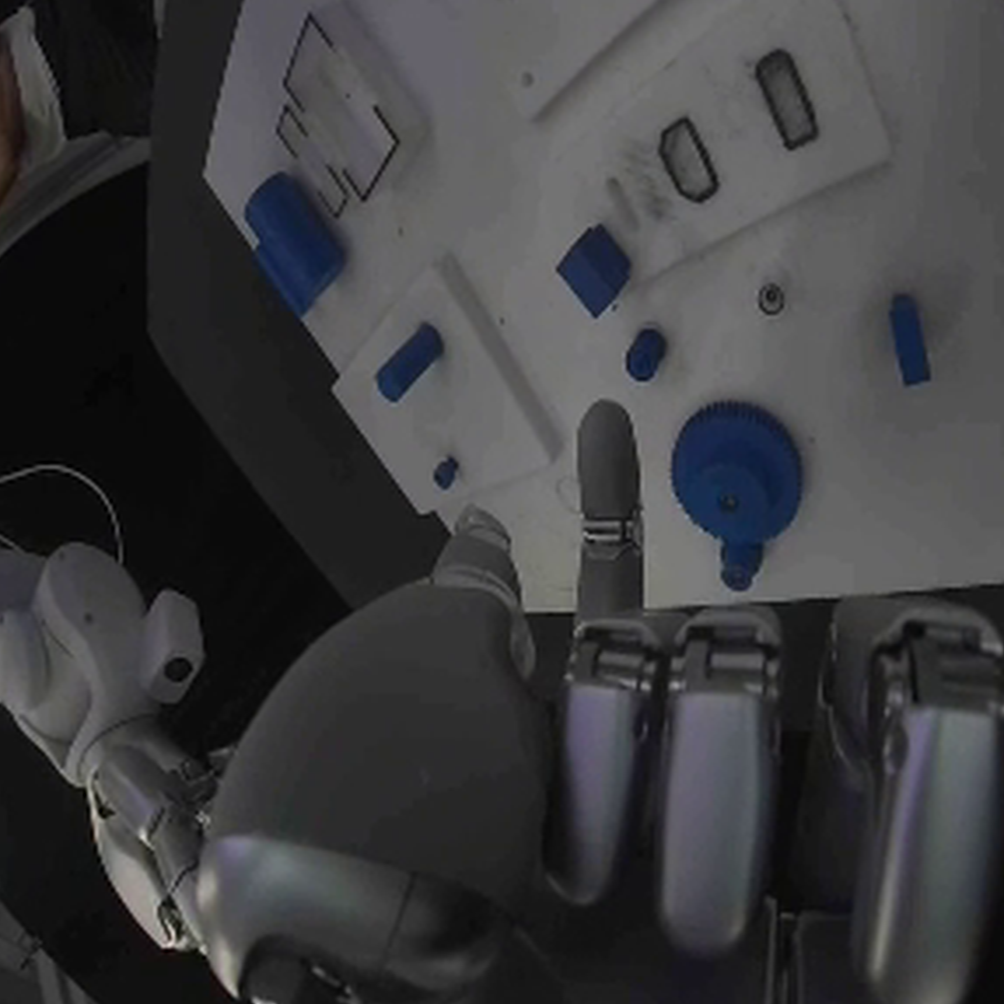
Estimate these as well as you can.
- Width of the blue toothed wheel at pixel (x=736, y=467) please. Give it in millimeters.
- 52 mm
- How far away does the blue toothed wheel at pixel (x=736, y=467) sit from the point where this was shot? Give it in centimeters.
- 18.2 cm
